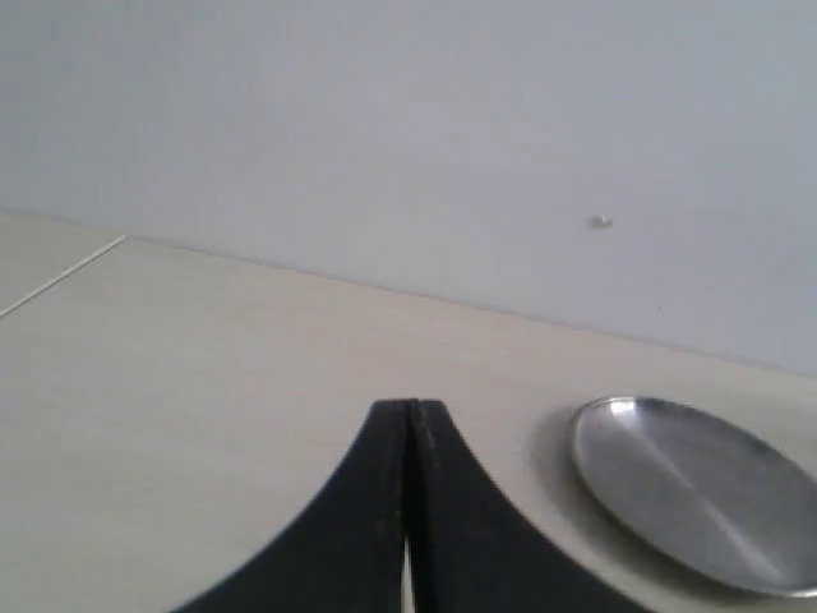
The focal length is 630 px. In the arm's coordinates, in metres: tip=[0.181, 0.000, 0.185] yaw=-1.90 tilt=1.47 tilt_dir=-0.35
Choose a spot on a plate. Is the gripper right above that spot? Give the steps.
Plate: at (689, 493)
Spot straight below the gripper: below the picture
Offset right in the picture ≈ 0.255 m
Offset up in the picture ≈ 0.262 m
Picture right, in the arm's axes = (cos(yaw), sin(yaw)) = (cos(-1.90), sin(-1.90)) = (-0.323, -0.946)
Picture up, in the arm's axes = (-sin(yaw), cos(yaw)) = (0.946, -0.323)
Move = offset right × picture right + offset up × picture up = 0.255 × (-0.323, -0.946) + 0.262 × (0.946, -0.323) = (0.165, -0.326) m
Goal = tip + move = (0.181, 0.000) + (0.165, -0.326) = (0.346, -0.326) m
Distance to move = √(0.165² + (-0.326)²) = 0.365 m
Lined up (within 0.02 m)? 0.365 ≥ 0.02, so no
